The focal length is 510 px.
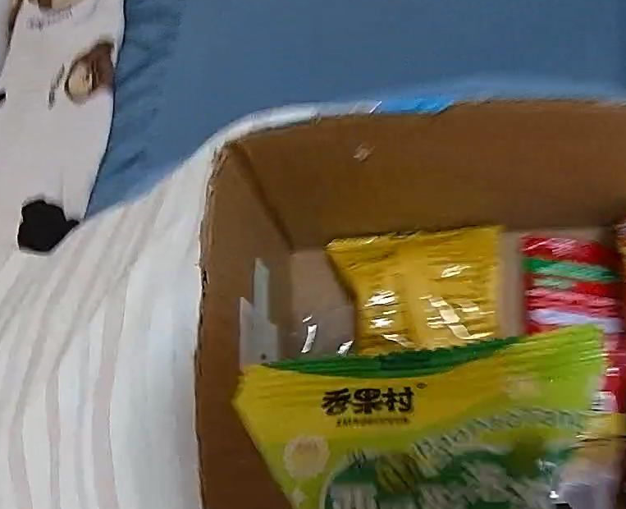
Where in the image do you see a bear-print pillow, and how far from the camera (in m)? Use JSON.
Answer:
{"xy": [42, 71], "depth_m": 1.064}

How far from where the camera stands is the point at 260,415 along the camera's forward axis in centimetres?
8.8

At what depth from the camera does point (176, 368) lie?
0.282m

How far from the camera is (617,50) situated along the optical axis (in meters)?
0.757

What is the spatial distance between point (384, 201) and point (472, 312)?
69 mm

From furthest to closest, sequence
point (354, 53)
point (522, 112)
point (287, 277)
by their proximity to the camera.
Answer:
point (354, 53), point (287, 277), point (522, 112)

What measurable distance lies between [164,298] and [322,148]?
0.490 ft

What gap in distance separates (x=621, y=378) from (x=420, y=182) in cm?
14.1

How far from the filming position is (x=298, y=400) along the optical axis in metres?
0.087

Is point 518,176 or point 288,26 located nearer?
point 518,176

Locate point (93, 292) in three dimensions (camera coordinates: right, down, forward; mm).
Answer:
(-159, 19, 340)

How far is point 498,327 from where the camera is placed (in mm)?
236

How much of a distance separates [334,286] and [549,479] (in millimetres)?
198

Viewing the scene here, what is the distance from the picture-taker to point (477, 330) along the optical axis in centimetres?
23.1

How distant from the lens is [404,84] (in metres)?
0.829

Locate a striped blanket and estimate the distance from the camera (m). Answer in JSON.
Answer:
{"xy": [51, 400], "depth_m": 0.301}

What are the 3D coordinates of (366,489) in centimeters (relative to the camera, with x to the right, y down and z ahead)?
(0.9, 4.2, 8.2)

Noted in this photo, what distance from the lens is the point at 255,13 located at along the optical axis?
1.011 metres

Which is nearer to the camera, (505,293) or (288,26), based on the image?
(505,293)
